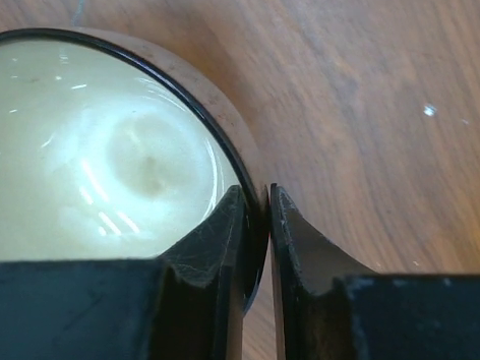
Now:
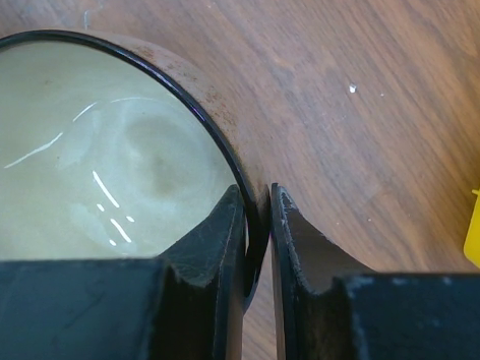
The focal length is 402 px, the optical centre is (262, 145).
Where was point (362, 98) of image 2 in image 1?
[439, 124]
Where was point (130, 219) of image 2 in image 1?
hidden
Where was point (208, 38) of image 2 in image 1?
[251, 23]
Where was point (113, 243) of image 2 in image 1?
hidden
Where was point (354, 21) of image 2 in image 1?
[451, 21]
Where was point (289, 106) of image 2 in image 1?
[344, 124]
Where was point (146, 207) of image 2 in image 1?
hidden
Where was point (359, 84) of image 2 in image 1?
[439, 106]
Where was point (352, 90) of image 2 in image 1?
[429, 112]
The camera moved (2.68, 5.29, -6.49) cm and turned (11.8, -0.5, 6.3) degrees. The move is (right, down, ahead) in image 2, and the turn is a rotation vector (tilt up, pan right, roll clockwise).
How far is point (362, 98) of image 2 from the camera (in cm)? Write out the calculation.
Same point in image 1: (439, 124)
Lens distortion: small
With the camera's turn undone = (439, 124) rotated by (-11.8, 0.5, -6.3) degrees = (445, 187)
Parallax in y = 187 − 98 = 89 px
Pixels from centre = 187 − 145 = 42 px
Depth = (focal length × move down − pixels from centre × move ahead) ÷ parallax = (402 × 5.29 − 42 × (-6.49)) ÷ 89 = (2126.58 − (-272.58)) ÷ 89 = 2399.16 ÷ 89 = 27.0 cm
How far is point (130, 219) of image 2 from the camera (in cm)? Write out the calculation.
Same point in image 1: hidden, so can't triangulate
Depth by eye ≈ 19.0 cm
